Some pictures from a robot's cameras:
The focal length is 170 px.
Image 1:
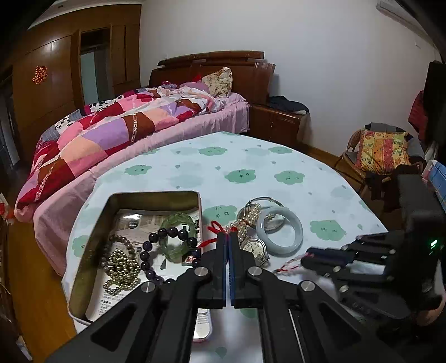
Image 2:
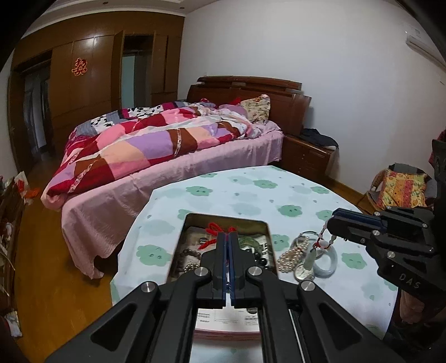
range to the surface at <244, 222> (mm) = 305
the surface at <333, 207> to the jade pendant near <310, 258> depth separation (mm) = 163
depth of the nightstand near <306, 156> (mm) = 1532
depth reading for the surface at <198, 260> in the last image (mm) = 266
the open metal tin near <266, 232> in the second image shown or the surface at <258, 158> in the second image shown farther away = surface at <258, 158> in the second image shown
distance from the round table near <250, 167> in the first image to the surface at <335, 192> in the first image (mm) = 198
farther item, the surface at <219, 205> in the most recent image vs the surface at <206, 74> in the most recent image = surface at <206, 74> in the most recent image
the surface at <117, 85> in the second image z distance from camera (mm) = 2025
